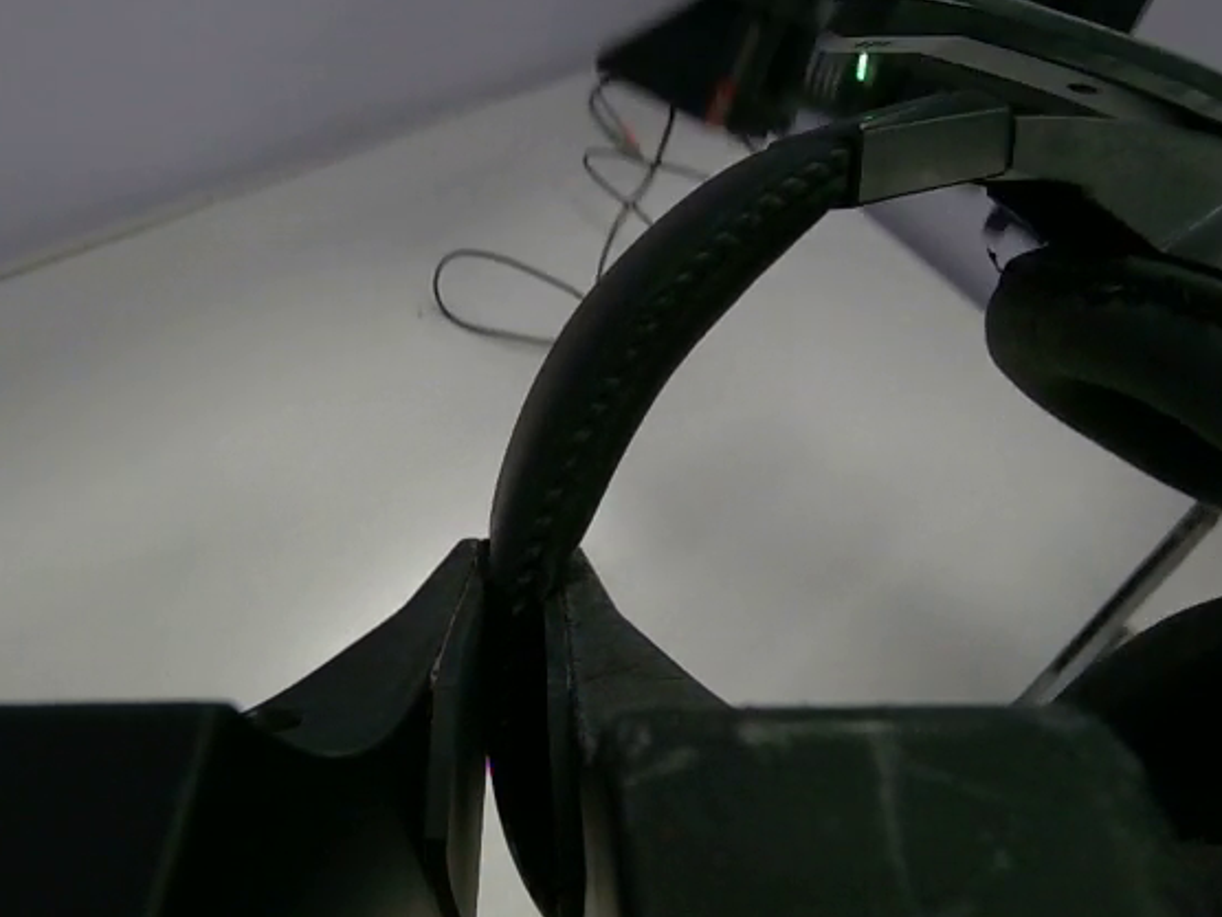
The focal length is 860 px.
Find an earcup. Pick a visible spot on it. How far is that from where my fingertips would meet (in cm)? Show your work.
Where the fingertips would meet: pixel (519, 557), depth ≈ 14.9 cm
Earcup: pixel (1130, 346), depth ≈ 12.8 cm
Forward = object depth - fingertip depth = 12.8 - 14.9 = -2.1 cm
Right of the fingertips ≈ 9.3 cm
Down from the fingertips ≈ -3.4 cm
Total distance = sqrt(forward^2 + right^2 + down^2) = sqrt((-2.1)^2 + 9.3^2 + (-3.4)^2) = 10.1 cm
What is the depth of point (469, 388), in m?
0.660
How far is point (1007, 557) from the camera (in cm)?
64.7
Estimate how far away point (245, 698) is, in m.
0.515
